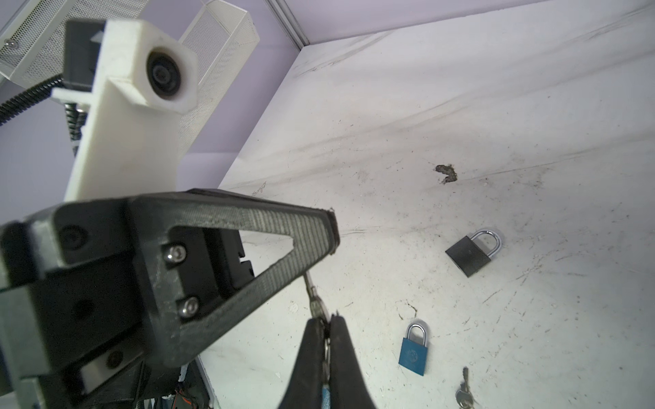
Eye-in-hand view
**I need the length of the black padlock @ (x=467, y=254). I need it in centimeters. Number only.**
5.2

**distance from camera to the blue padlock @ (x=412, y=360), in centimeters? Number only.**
23.2

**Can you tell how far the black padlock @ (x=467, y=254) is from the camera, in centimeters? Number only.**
24.3

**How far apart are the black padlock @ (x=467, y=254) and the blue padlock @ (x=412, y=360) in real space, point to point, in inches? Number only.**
4.6

